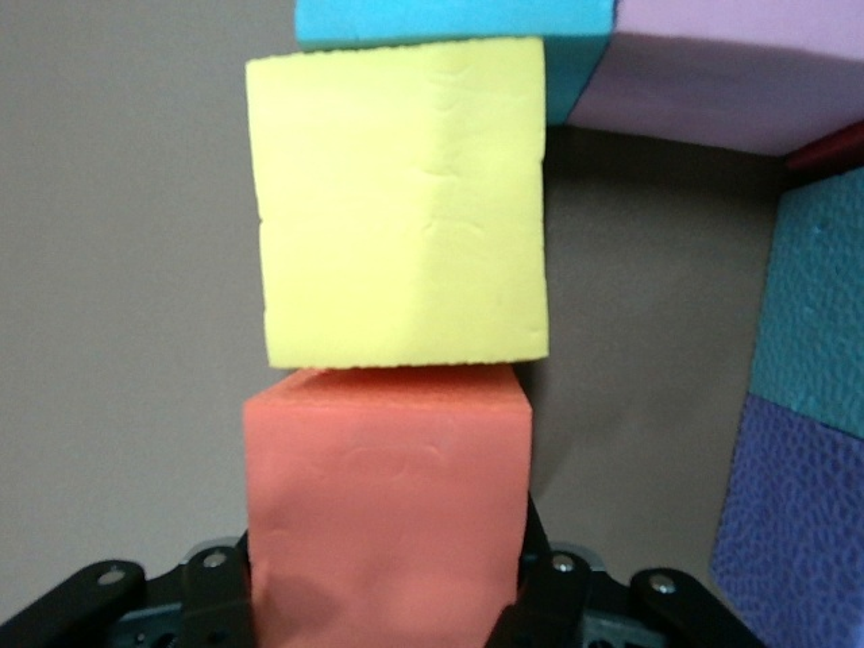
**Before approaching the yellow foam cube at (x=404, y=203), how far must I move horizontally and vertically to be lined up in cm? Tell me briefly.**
0.4 cm right and 9.2 cm up, roughly.

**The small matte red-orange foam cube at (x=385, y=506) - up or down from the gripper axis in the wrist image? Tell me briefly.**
Up, toward the small matte red-orange foam cube at (x=385, y=506).

